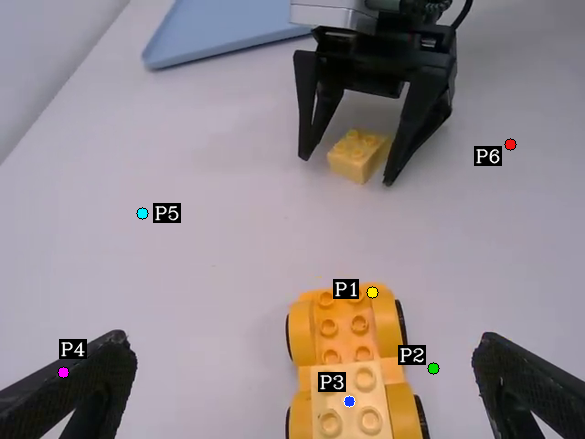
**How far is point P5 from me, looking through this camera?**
Approximately 30.8 centimeters.

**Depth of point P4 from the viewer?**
The depth is 6.9 centimeters.

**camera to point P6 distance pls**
26.4 centimeters.

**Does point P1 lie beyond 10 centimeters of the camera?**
yep

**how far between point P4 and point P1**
About 15.0 centimeters, straight-line.

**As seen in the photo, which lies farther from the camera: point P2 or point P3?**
I'd go with point P2.

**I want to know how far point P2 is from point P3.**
Somewhere around 6.1 centimeters.

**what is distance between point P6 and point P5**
I get 30.2 centimeters.

